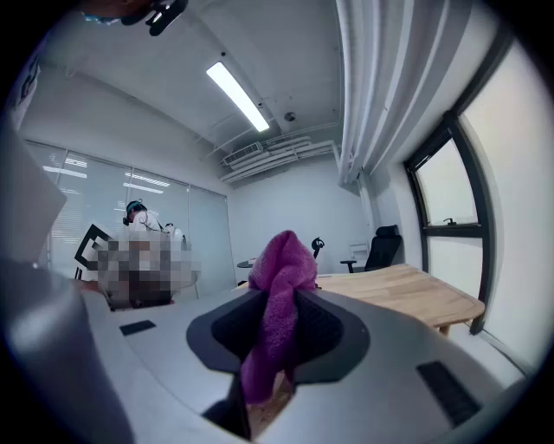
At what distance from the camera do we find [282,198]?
2883 millimetres

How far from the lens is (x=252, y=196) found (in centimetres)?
316.1

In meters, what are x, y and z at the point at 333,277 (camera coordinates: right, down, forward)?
(0.418, 0.423, 0.937)

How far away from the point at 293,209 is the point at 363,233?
1491 mm

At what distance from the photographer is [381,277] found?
0.693m

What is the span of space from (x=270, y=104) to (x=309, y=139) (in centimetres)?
98.4

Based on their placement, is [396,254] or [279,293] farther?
[396,254]

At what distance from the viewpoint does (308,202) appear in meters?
2.676

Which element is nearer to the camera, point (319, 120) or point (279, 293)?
point (279, 293)

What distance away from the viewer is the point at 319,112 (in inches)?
79.04

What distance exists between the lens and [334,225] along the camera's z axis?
2.459 m

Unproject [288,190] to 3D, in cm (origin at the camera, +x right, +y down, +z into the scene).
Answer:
(19.2, -72.2, 285.6)

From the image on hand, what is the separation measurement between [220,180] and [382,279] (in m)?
3.459

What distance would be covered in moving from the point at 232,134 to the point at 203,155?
819mm

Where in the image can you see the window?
[449, 233]

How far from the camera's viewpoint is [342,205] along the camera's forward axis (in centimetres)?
243.7

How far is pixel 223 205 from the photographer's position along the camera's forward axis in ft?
10.048

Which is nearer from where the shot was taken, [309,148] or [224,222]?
[309,148]
